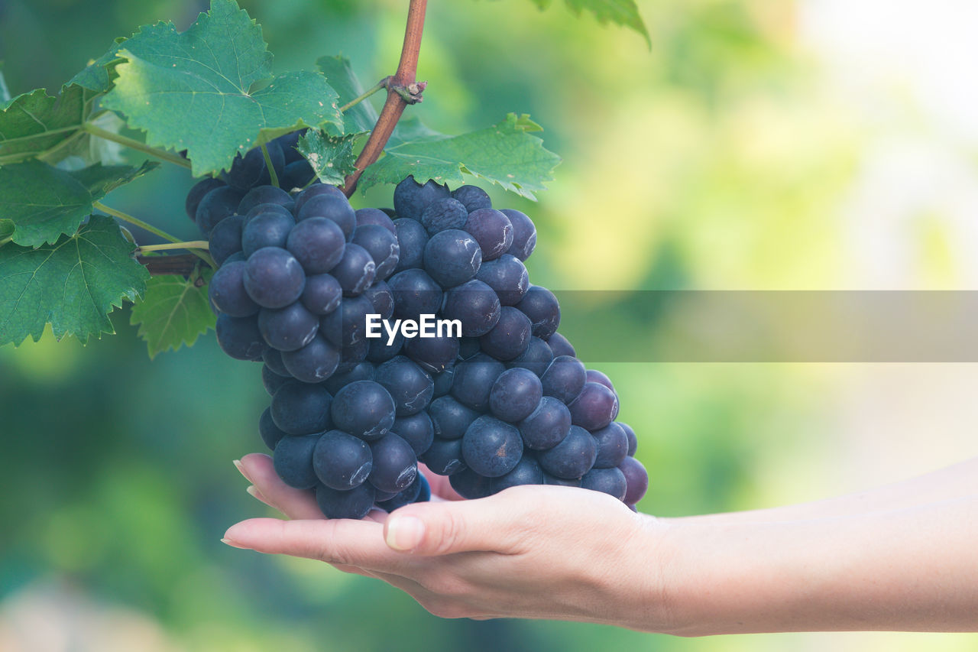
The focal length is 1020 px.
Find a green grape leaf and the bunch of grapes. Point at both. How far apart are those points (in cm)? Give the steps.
Green grape leaf: at (468, 157), depth ≈ 41.4 cm
Bunch of grapes: at (394, 377), depth ≈ 38.8 cm
Difference in the image plane ≈ 9.3 cm
Depth difference = 41.4 - 38.8 = 2.6 cm
Straight-line distance = sqrt(difference in the image plane^2 + depth difference^2) = sqrt(9.3^2 + 2.6^2) = 9.7 cm
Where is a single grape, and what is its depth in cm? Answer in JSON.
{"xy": [363, 410], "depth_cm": 37.5}
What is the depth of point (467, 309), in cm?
38.6
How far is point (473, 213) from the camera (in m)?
0.397
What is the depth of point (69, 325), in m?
0.389
